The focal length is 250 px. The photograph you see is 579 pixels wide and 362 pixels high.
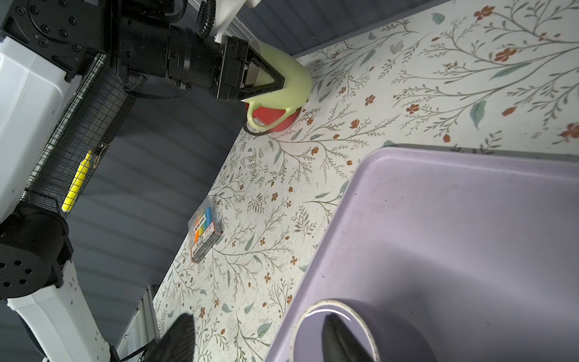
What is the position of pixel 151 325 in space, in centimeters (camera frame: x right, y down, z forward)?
(-34.7, 34.0, 56.7)

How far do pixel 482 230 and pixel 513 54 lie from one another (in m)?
0.180

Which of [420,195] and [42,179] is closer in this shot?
[420,195]

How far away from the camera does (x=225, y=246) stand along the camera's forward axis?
1.606ft

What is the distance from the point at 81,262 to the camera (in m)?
0.570

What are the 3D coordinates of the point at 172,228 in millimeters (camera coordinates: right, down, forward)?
(-354, 135, 698)

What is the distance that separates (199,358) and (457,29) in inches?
23.13

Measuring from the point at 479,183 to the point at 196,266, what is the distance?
51.1 cm

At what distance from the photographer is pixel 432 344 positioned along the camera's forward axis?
21.5cm

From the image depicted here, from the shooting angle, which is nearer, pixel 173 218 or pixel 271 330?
pixel 271 330

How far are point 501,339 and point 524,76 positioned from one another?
22.4 centimetres

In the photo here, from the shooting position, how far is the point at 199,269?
519 mm

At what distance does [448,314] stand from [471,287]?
2.7cm

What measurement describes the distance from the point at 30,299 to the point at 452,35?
23.86 inches

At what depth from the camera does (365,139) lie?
364mm

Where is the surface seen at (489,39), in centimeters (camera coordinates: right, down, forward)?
(21.9, -14.7, 30.7)

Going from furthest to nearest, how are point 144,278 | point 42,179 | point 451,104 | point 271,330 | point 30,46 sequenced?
point 144,278 > point 42,179 > point 271,330 > point 451,104 > point 30,46

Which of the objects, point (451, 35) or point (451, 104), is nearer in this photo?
point (451, 104)

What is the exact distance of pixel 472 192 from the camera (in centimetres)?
24.6

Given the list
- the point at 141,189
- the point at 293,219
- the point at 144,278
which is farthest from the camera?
the point at 144,278

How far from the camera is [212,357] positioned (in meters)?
0.376

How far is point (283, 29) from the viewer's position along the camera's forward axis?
0.640m

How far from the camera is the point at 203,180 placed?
730mm
